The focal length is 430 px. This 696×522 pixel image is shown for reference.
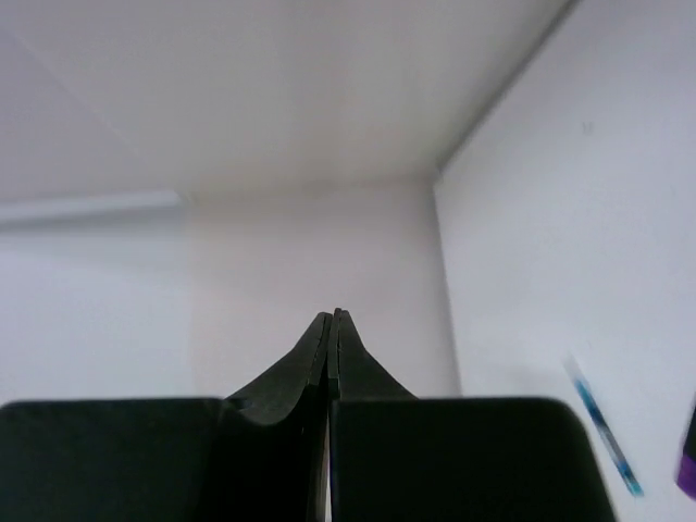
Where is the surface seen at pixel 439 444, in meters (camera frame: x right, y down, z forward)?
(0.006, 0.013, 0.031)

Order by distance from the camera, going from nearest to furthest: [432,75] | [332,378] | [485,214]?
1. [332,378]
2. [432,75]
3. [485,214]

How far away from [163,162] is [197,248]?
269mm

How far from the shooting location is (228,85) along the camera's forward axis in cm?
51.9

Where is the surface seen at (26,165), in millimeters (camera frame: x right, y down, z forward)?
(-514, -156, 674)

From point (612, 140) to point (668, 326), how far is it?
0.553ft

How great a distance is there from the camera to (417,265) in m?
0.966

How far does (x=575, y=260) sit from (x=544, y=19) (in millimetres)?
267

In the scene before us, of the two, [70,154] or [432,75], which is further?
[70,154]

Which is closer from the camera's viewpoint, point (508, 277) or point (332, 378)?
point (332, 378)

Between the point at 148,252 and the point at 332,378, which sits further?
the point at 148,252

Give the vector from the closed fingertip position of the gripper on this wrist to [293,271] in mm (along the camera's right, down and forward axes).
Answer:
(-121, -3, 803)

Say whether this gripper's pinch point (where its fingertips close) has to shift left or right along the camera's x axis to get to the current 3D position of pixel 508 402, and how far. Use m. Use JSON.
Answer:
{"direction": "right", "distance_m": 0.017}

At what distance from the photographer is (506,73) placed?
0.565 metres

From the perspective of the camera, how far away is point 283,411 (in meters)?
0.067

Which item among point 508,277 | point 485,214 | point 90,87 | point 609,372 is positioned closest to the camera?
point 609,372

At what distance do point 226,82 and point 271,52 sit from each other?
77 millimetres

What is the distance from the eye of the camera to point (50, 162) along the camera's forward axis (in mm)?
671

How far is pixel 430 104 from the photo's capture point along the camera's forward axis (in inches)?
24.90

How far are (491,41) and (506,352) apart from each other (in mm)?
436

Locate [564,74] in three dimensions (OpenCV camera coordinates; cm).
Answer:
(22.5, -19.9, 44.5)

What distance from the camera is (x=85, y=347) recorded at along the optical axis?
35.86 inches

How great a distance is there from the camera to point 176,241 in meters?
0.953

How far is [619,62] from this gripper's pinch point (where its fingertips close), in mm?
377

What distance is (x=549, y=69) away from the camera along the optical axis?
47.1cm

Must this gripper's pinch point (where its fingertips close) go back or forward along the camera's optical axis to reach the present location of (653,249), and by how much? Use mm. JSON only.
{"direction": "forward", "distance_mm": 203}

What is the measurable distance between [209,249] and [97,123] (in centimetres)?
41.5
